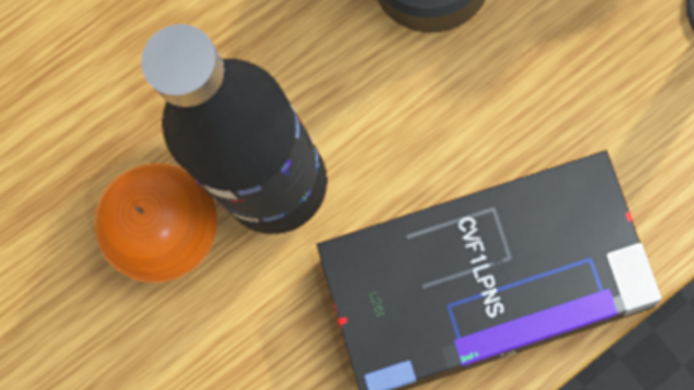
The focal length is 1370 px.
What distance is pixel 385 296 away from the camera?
0.728 m

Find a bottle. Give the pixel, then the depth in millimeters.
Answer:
(234, 131), 617 millimeters

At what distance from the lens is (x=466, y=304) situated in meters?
0.722

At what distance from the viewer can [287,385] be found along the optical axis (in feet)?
2.500

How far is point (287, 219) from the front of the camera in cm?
75.0

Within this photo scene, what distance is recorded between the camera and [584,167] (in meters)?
0.729

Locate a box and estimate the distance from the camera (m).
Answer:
[487, 275], 0.724 m

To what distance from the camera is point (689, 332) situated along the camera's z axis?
134.6cm

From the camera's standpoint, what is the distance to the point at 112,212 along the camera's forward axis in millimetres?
736

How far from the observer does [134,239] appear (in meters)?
0.730
